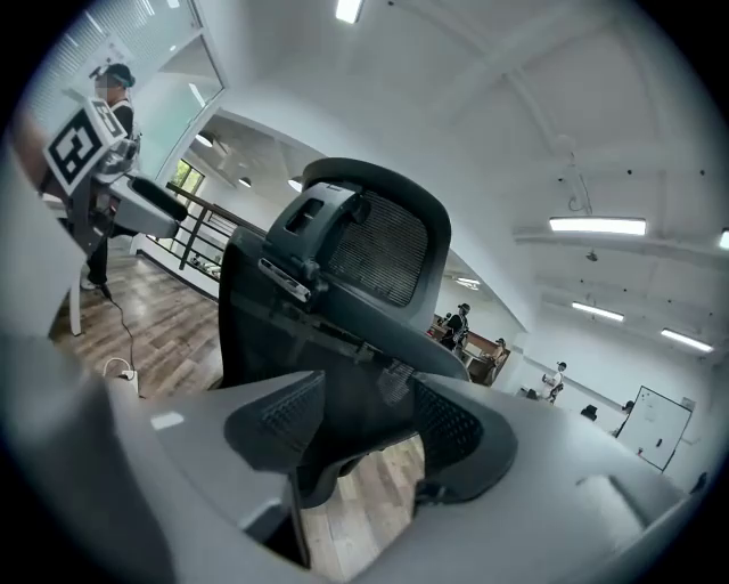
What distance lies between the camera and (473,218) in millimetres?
2484

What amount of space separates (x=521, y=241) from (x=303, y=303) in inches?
163.12

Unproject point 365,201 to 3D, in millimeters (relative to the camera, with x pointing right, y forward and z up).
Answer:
(-2, 212, 117)

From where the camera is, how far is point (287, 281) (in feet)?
0.572

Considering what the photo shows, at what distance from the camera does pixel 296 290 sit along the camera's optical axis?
17.3 centimetres

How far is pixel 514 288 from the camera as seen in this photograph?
3040mm

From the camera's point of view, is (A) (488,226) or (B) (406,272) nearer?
(B) (406,272)

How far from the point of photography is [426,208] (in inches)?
8.56

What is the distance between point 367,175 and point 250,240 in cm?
21.0

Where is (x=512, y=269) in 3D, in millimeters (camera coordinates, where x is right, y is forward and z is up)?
(3025, 2941, 425)

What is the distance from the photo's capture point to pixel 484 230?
2.590m

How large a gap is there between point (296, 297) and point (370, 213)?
150 millimetres

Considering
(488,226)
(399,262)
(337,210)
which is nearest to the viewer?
(337,210)

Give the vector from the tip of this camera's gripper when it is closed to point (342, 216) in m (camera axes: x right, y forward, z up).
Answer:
(-0.023, 0.096, 0.145)

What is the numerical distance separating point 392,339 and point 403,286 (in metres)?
0.090

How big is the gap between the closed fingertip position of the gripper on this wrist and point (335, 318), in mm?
91

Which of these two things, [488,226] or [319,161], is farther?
[488,226]

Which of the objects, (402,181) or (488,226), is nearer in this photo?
(402,181)

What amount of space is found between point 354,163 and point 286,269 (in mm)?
178

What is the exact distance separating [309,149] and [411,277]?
2.376 m

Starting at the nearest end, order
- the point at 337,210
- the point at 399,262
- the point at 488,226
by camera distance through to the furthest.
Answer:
the point at 337,210, the point at 399,262, the point at 488,226

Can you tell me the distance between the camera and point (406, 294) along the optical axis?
247 mm

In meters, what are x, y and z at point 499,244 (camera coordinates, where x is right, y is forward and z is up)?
(2.523, 2.735, 0.864)

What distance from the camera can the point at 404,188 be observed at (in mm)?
211

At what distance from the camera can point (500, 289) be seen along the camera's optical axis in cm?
288.7

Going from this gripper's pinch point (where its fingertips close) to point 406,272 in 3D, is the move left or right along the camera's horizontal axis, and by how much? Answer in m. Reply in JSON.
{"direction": "right", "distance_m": 0.064}
